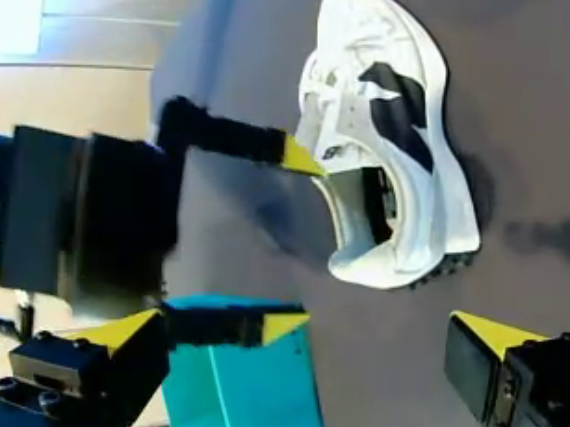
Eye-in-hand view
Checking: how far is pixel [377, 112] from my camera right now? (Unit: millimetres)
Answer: around 283 mm
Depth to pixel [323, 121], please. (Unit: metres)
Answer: around 0.296 m
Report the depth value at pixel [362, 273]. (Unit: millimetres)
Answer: around 271 mm
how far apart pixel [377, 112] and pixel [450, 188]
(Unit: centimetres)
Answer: around 8.7 cm
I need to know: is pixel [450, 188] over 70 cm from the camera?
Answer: no
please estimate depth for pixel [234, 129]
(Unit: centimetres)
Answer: around 20.7 cm
